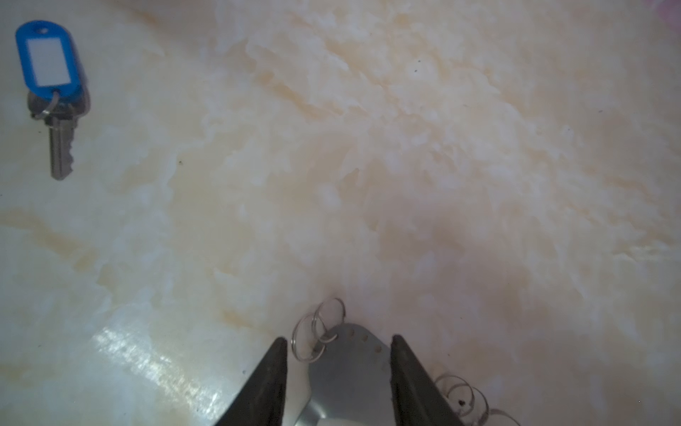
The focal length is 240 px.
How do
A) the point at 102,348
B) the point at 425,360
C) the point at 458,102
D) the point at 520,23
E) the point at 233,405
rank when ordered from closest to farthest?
the point at 233,405, the point at 102,348, the point at 425,360, the point at 458,102, the point at 520,23

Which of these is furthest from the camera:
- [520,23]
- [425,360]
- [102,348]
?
[520,23]

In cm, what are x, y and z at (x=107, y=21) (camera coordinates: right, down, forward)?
(-14.0, -10.9, 14.4)

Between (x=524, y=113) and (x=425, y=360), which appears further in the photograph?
(x=524, y=113)

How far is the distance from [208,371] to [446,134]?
0.207 metres

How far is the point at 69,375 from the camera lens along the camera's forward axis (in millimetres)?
113

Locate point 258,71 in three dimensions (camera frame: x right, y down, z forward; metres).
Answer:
(-0.053, -0.088, 0.158)

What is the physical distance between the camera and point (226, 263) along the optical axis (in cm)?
13.5

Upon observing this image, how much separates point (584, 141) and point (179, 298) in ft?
1.073

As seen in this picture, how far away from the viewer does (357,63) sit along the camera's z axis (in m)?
0.175

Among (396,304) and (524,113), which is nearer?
(396,304)

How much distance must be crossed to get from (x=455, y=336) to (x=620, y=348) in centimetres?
13.9

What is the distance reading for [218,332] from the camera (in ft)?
0.421

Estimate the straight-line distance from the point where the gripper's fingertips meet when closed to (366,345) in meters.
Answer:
0.056

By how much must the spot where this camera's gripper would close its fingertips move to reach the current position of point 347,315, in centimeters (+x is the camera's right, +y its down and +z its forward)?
(0.6, 0.7, 4.9)

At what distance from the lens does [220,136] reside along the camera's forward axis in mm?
146

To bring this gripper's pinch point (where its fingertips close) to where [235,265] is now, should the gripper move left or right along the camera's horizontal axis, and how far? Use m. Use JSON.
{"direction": "left", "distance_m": 0.058}

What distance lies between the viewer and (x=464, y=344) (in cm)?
15.5

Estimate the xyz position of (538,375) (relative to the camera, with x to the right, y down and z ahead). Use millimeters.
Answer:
(136, 103, 161)

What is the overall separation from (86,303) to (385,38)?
0.795ft

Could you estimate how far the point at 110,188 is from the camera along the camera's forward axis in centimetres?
12.9

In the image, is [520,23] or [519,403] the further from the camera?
[520,23]

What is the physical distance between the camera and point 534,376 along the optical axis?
0.161 m

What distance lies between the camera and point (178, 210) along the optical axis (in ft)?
0.441

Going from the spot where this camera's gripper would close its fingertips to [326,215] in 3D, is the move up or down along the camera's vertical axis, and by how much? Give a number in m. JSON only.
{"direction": "up", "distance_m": 0.050}

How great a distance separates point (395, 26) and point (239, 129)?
0.144 meters

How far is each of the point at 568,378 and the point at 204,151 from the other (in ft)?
0.919
